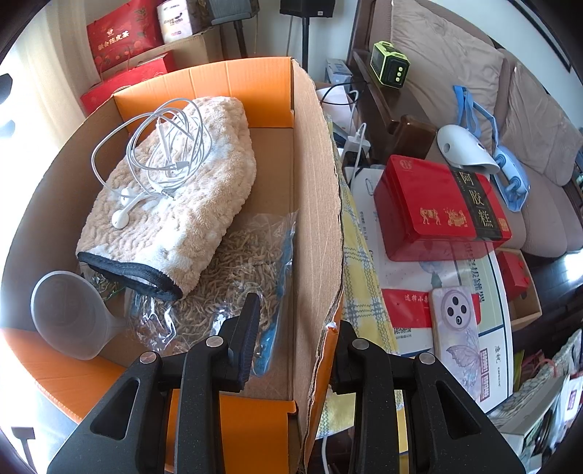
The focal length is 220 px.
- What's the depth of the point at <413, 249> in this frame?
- 22.5 centimeters.
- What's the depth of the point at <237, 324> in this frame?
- 8.6 centimeters.
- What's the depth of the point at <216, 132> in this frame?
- 15.8 centimeters.
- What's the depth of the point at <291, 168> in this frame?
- 21.1 centimeters.
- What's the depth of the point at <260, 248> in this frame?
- 16.5 centimeters.
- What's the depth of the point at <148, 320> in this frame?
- 13.8 centimeters.
